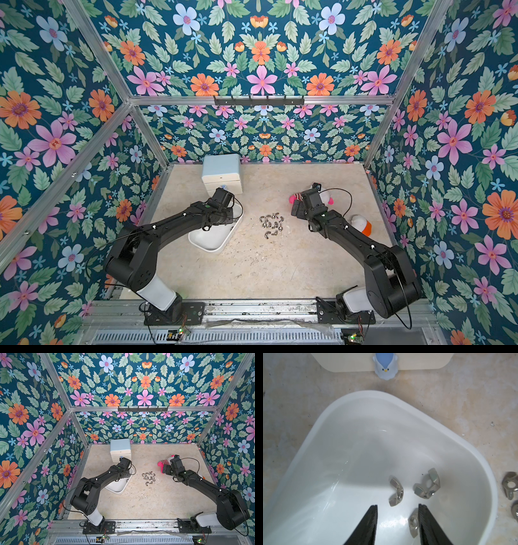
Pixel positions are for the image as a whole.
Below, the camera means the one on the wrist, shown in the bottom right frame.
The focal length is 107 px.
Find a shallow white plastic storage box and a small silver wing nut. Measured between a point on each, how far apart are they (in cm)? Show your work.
Shallow white plastic storage box: at (367, 394), depth ≈ 8.7 cm
Small silver wing nut: at (413, 524), depth ≈ 14.3 cm
Offset across the image ≈ 14.2 cm
Depth offset = 14.3 − 8.7 = 5.6 cm
Straight-line distance = √(offset across the image² + depth offset²) = √(14.2² + 5.6²) = 15.3 cm
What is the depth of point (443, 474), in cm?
15.1
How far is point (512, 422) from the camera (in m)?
0.16
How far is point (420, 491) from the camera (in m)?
0.14
